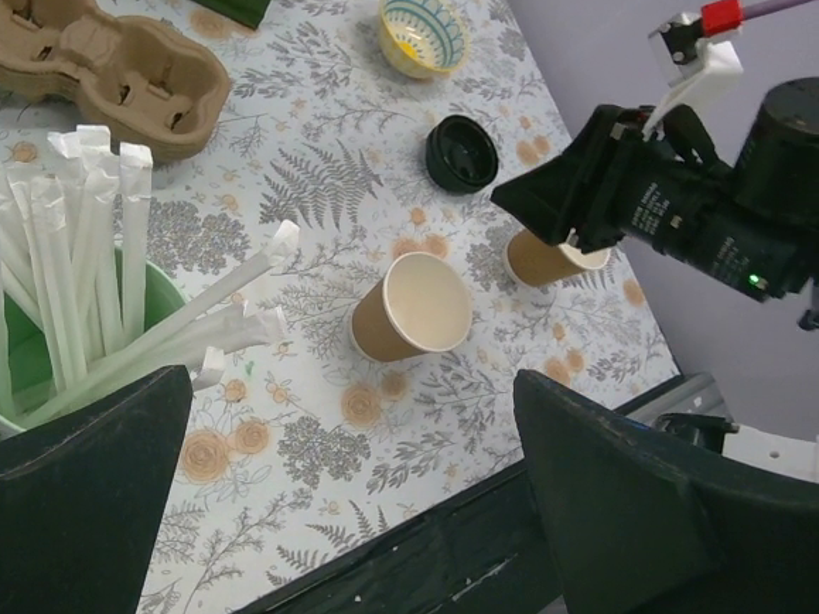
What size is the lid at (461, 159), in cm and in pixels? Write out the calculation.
True size ≈ 9.2 cm
Endpoints: (461, 116), (461, 193)
Apparent size = 193 - 116 = 77 px
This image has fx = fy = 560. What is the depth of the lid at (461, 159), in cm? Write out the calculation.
Depth = focal length · true size / apparent size = 560 · 9.2 / 77 = 66.9 cm
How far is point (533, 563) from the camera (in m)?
0.537
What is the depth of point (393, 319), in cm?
44.7
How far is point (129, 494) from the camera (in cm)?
11.2
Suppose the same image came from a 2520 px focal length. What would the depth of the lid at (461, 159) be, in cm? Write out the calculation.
Depth = focal length · true size / apparent size = 2520 · 9.2 / 77 = 301.1 cm
